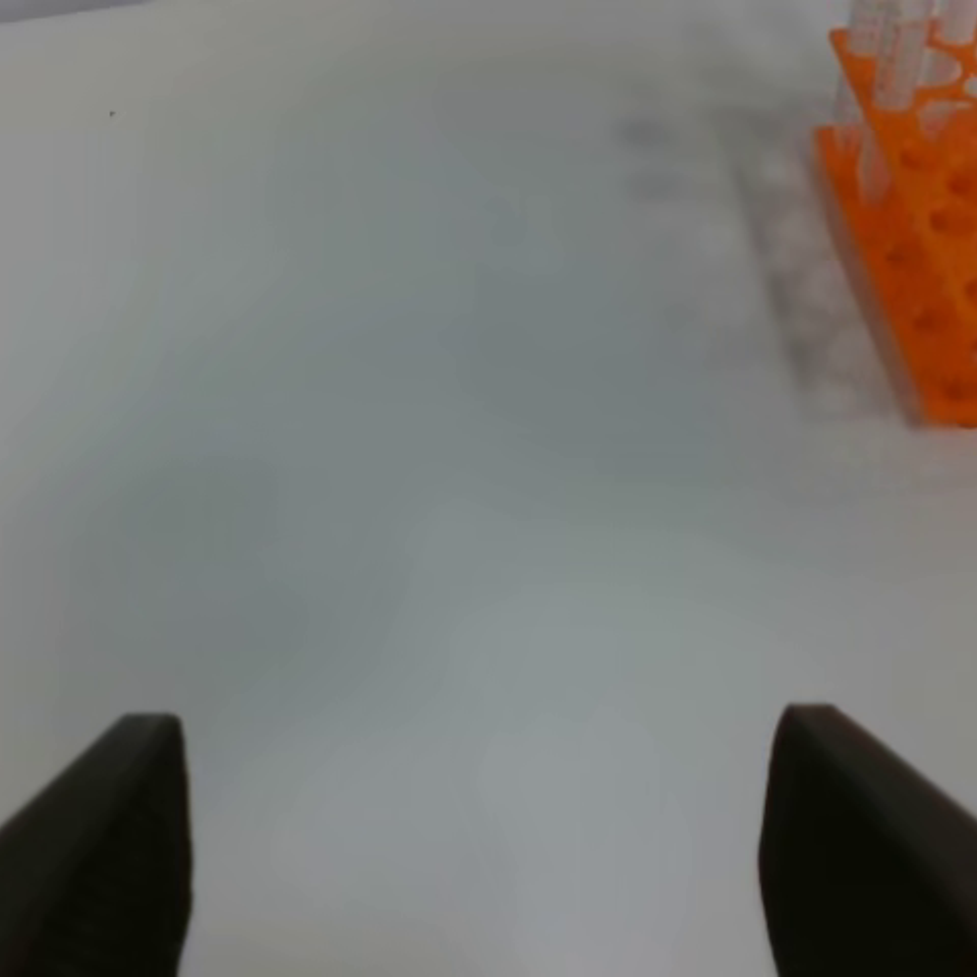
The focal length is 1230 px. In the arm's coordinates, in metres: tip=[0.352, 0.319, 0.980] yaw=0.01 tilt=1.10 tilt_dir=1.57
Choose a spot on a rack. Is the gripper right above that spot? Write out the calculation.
Rack: at (975, 245)
Where the gripper would land: below the image
Gap right in the image ~ 0.146 m
Gap up in the image ~ 0.216 m
Image right, in the arm's axes = (cos(yaw), sin(yaw)) = (cos(0.01), sin(0.01)) = (1.000, 0.010)
Image up, in the arm's axes = (-sin(yaw), cos(yaw)) = (-0.010, 1.000)
Move = gap right * image right + gap up * image up = 0.146 * (1.000, 0.010) + 0.216 * (-0.010, 1.000) = (0.144, 0.217) m
Target = tip + move = (0.352, 0.319) + (0.144, 0.217) = (0.496, 0.536) m
Distance to move = sqrt(0.144**2 + 0.217**2) = 0.260 m
Lined up (within 0.02 m)? 0.260 >= 0.02, so no
